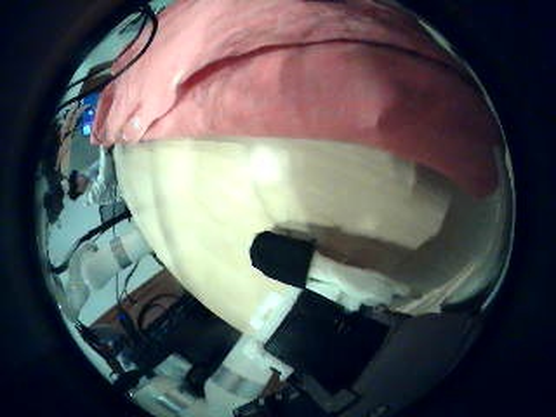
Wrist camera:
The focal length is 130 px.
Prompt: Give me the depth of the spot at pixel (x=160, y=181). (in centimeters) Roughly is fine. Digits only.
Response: 10

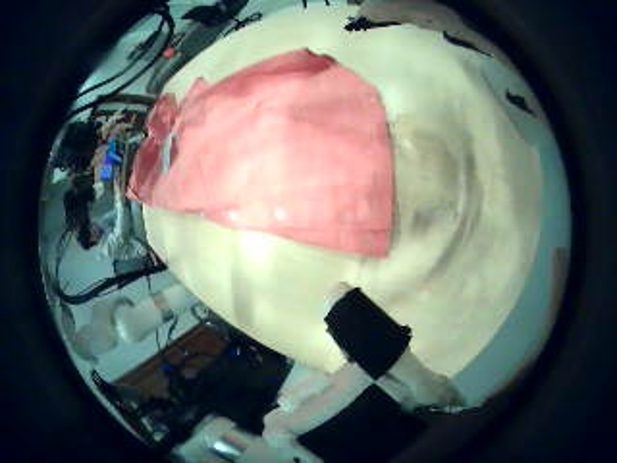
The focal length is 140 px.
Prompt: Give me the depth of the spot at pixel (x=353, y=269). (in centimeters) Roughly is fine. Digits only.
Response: 17

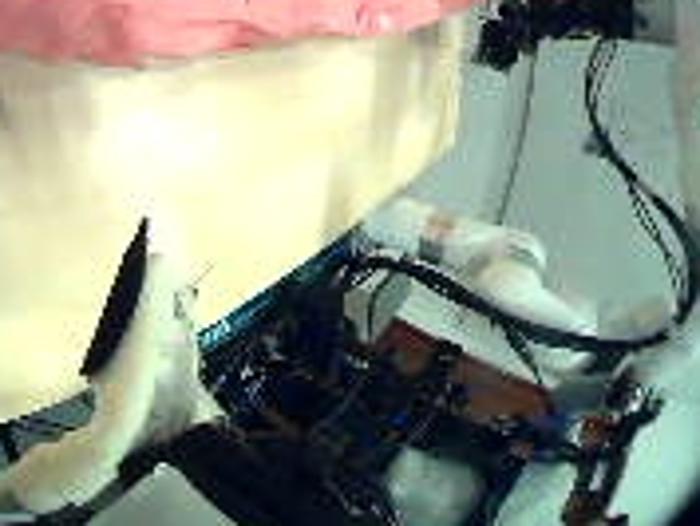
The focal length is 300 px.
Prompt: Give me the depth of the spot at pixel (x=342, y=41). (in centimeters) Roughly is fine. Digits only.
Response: 26

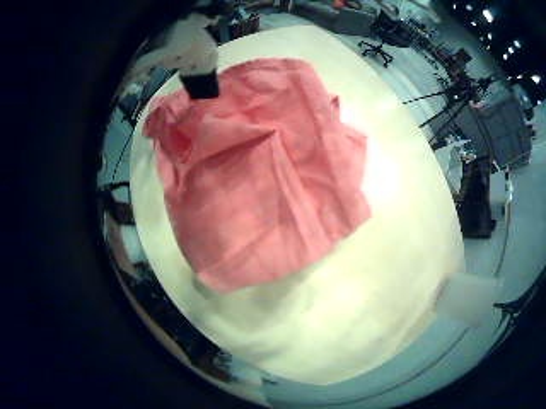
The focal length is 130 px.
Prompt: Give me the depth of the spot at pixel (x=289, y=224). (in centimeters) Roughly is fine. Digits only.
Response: 13

